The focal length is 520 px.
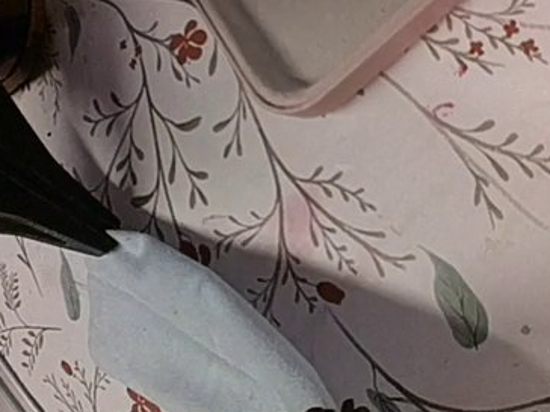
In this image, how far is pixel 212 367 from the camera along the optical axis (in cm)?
15.7

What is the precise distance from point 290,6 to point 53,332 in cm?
17.0

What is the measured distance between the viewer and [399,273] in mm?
128

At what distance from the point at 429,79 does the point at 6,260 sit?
0.213 m

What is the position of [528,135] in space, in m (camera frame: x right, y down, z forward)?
(0.059, -0.016, 0.109)

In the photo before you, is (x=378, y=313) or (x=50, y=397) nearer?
(x=378, y=313)

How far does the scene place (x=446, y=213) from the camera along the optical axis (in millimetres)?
121

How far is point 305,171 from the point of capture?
141 millimetres

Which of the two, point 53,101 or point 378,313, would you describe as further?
point 53,101

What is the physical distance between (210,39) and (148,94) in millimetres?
31

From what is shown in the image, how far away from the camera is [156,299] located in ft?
0.545

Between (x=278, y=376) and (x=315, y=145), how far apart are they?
0.065 meters

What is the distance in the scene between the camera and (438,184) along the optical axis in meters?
0.121

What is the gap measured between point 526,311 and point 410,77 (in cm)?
6.5

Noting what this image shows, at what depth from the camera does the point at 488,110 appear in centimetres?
11.4

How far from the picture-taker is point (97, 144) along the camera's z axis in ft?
0.622

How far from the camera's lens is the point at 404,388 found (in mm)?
128

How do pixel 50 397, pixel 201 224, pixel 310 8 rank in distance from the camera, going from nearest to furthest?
pixel 310 8 < pixel 201 224 < pixel 50 397

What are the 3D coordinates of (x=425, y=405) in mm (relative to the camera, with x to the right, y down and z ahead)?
(38, 53, 125)

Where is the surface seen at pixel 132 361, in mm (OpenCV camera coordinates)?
(-53, 57, 179)

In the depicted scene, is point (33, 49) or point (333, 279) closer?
point (333, 279)

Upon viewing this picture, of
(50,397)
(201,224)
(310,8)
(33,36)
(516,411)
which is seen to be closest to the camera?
(516,411)
